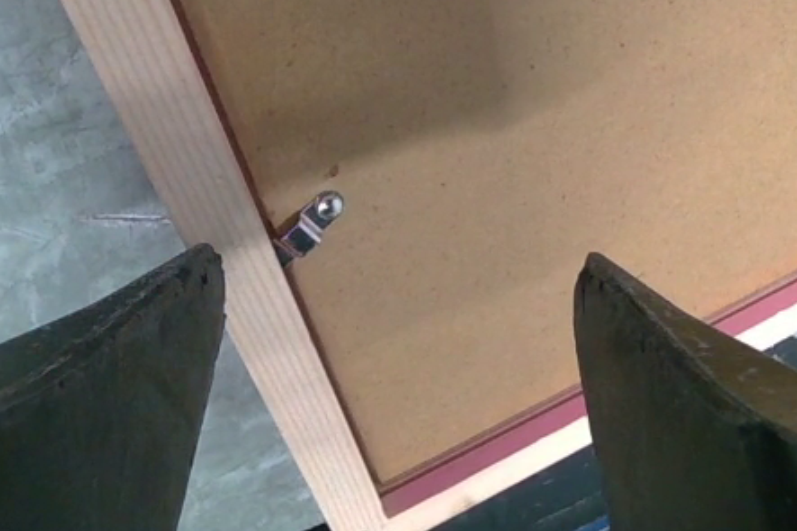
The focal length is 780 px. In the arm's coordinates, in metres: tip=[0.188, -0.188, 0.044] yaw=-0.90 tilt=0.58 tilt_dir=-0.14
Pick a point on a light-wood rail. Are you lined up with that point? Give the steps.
Light-wood rail: at (141, 80)
Where the gripper would land: (342, 186)
Error right in the image ≈ -0.038 m
Error up in the image ≈ 0.033 m
Image right, in the arm's axes = (cos(yaw), sin(yaw)) = (cos(-0.90), sin(-0.90)) = (0.622, -0.783)
Image up, in the arm's axes = (-sin(yaw), cos(yaw)) = (0.783, 0.622)
Move = error right · image right + error up · image up = -0.038 · (0.622, -0.783) + 0.033 · (0.783, 0.622) = (0.002, 0.050) m
Goal = tip + move = (0.188, -0.188) + (0.002, 0.050) = (0.190, -0.138) m
Length of the move = √(0.002² + 0.050²) = 0.050 m
Lined up (within 0.02 m)? 0.050 ≥ 0.02, so no
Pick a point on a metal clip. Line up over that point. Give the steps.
Metal clip: at (308, 224)
Where the gripper would land: (342, 186)
Error right in the image ≈ -0.008 m
Error up in the image ≈ -0.007 m
Image right, in the arm's axes = (cos(yaw), sin(yaw)) = (cos(-0.90), sin(-0.90)) = (0.622, -0.783)
Image up, in the arm's axes = (-sin(yaw), cos(yaw)) = (0.783, 0.622)
Move = error right · image right + error up · image up = -0.008 · (0.622, -0.783) + (-0.007) · (0.783, 0.622) = (-0.010, 0.002) m
Goal = tip + move = (0.188, -0.188) + (-0.010, 0.002) = (0.178, -0.186) m
Length of the move = √((-0.010)² + 0.002²) = 0.010 m
Already lined up (within 0.02 m)? 0.010 < 0.02, so yes
